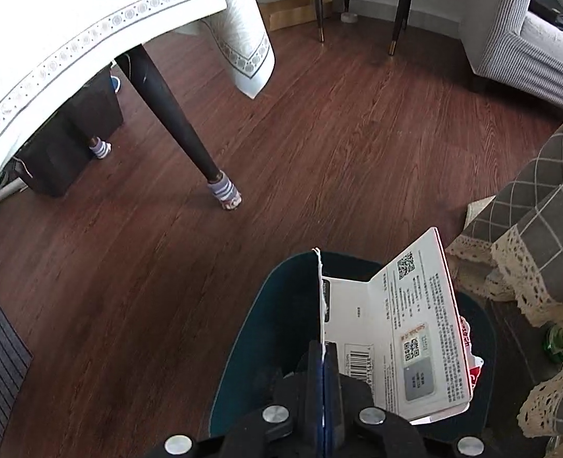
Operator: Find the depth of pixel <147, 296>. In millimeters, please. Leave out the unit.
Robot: 599
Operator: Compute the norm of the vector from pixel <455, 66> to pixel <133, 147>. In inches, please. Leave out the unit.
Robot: 47.5
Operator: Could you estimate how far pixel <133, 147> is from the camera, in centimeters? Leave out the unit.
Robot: 88.2
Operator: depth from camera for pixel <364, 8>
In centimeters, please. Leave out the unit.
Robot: 132.6
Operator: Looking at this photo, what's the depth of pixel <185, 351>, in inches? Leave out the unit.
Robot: 20.8
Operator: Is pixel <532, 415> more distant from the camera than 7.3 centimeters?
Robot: Yep
